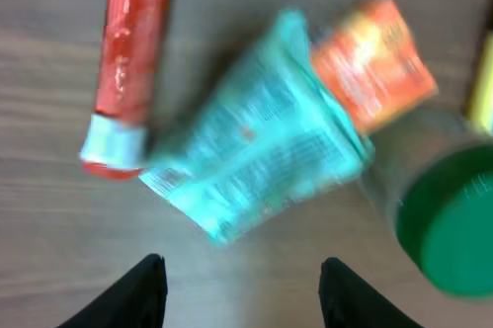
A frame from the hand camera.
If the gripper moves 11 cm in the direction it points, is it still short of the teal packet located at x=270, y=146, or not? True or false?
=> False.
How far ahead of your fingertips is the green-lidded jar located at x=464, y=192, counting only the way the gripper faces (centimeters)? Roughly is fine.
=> 4 cm.
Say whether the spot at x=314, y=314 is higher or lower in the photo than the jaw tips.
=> Lower.
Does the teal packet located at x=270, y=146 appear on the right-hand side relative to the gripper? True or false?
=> True.
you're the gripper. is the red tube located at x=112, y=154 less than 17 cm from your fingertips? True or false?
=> True.
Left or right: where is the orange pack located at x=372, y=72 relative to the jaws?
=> Right.
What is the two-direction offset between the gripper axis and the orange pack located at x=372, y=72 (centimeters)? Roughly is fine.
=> Right: 6 cm and up: 4 cm.
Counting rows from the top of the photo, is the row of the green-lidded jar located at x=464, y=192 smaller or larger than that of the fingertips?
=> Smaller.
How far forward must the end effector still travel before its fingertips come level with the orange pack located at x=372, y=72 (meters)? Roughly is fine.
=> 0.08 m.
